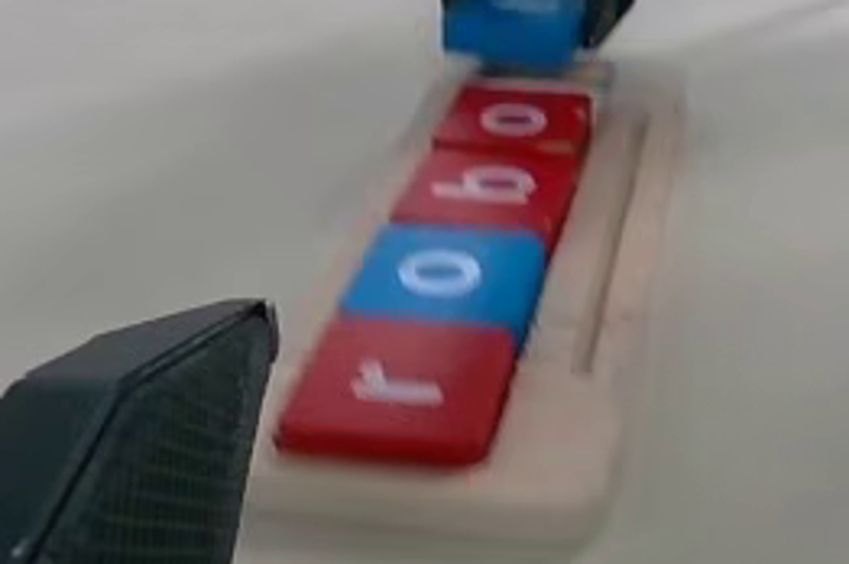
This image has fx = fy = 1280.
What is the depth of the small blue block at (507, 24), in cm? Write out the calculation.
Real size ≈ 3.3 cm
Opposite edges: (445, 16), (577, 33)
Size in pixels = √((577 − 445)² + (33 − 16)²) = 133 px
Depth = focal length × real size / size in pixels = 1280 × 3.3 / 133 = 31.8 cm
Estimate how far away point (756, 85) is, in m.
0.317
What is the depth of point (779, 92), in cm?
31.6
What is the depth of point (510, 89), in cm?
27.8
